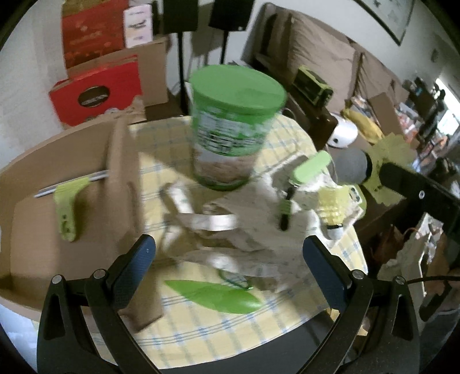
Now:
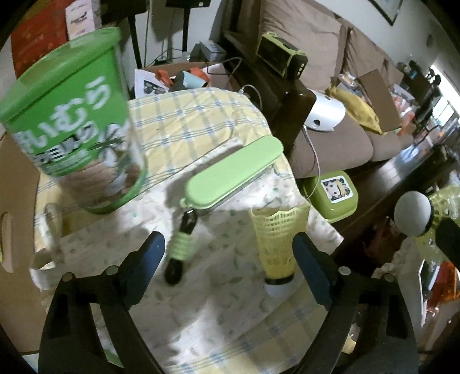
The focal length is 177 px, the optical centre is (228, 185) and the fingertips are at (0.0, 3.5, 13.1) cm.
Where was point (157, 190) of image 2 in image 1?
[267, 177]
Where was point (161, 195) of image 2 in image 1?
[269, 180]
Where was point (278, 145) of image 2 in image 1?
[329, 157]
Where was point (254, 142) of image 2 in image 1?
[319, 154]
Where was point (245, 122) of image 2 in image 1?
[302, 141]
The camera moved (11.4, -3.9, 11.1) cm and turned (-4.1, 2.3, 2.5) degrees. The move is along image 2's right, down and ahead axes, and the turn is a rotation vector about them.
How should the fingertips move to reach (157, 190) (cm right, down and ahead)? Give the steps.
In image 1: (267, 177)
Lens distortion: small
With the camera's turn undone = (267, 177) rotated by (4.1, -2.3, -2.5) degrees = (259, 163)
Shift in x = 259 - 157 = 102 px
Pixels from centre = 259 - 228 = 31 px
Depth = (focal length * move right - pixels from centre * move ahead) / shift = (177 * 11.4 - 31 * 11.1) / 102 = (2017.8 - 344.1) / 102 = 1673.7 / 102 = 16.4 cm
Right of the camera ≈ -7.0 cm
Down from the camera ≈ 0.5 cm
From the fingertips = (right, down, depth) - fingertips = (-7.0, 0.5, 16.4) - (0.0, 3.5, 13.1) = (-7.0, -3.0, 3.3) cm
Would the fingertips close on that exact spot? no
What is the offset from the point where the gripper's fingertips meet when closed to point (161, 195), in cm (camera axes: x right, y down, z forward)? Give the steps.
In image 1: (269, 180)
Lens distortion: small
With the camera's turn undone = (269, 180) rotated by (4.1, -2.3, -2.5) degrees = (261, 166)
Shift in x = 261 - 161 = 100 px
Pixels from centre = 261 - 228 = 33 px
Depth = (focal length * move right - pixels from centre * move ahead) / shift = (177 * 11.4 - 33 * 11.1) / 100 = (2017.8 - 366.3) / 100 = 1651.5 / 100 = 16.5 cm
Right of the camera ≈ -6.6 cm
Down from the camera ≈ 1.0 cm
From the fingertips = (right, down, depth) - fingertips = (-6.6, 1.0, 16.5) - (0.0, 3.5, 13.1) = (-6.6, -2.5, 3.4) cm
Would the fingertips close on that exact spot? no
